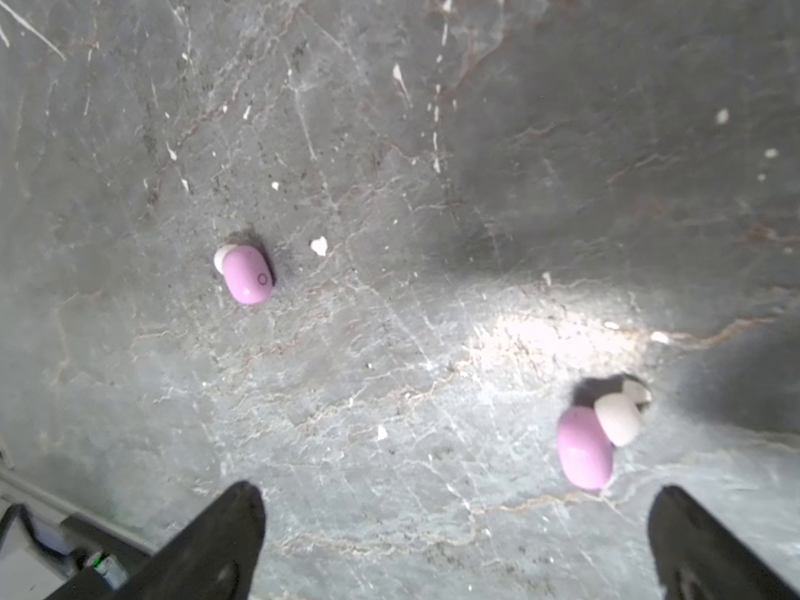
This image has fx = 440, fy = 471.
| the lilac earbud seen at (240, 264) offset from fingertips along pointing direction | 0.085 m |
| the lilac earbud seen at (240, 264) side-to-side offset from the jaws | left by 0.080 m |
